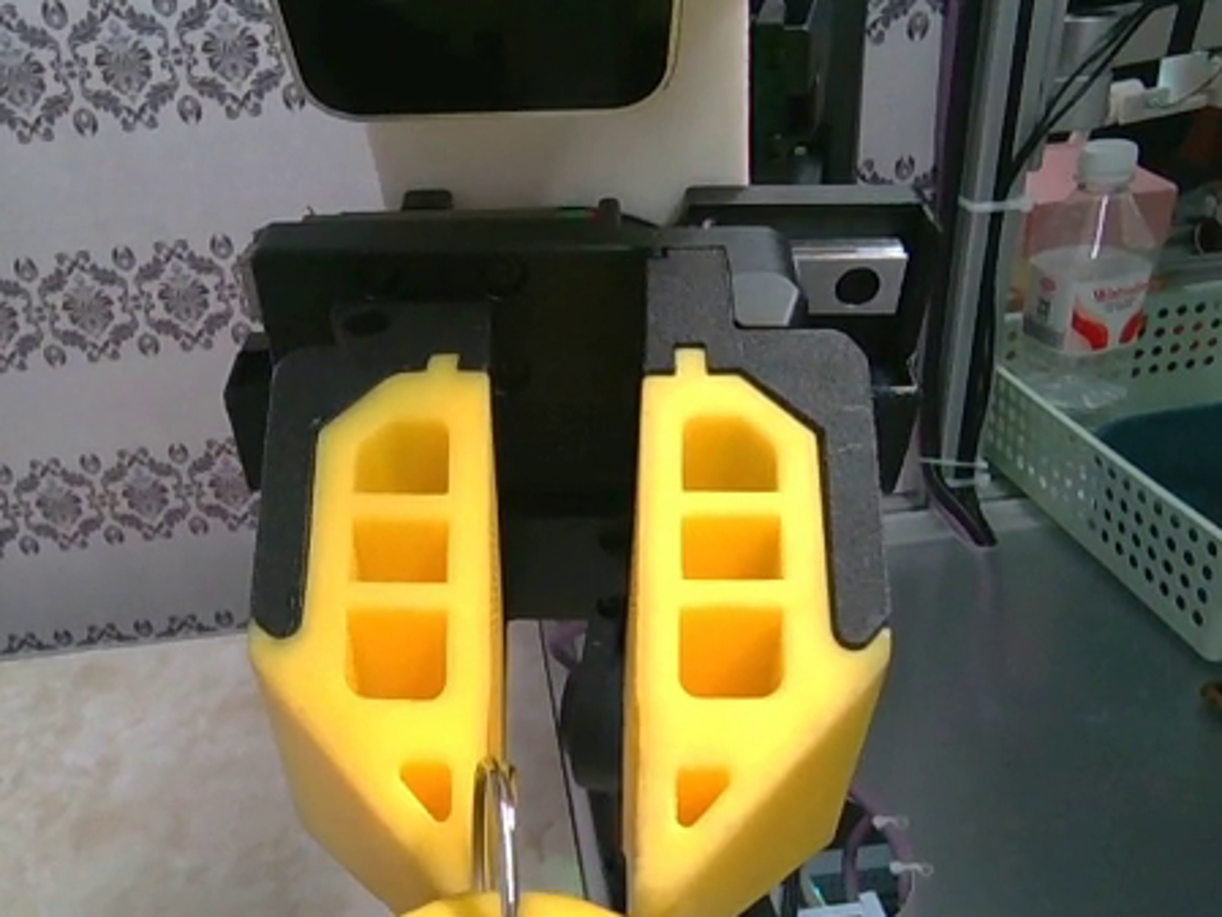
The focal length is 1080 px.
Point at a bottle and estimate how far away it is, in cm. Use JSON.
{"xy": [1092, 265], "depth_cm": 64.9}
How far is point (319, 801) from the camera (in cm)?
11.6
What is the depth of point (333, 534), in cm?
11.8
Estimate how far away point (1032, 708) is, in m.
0.563
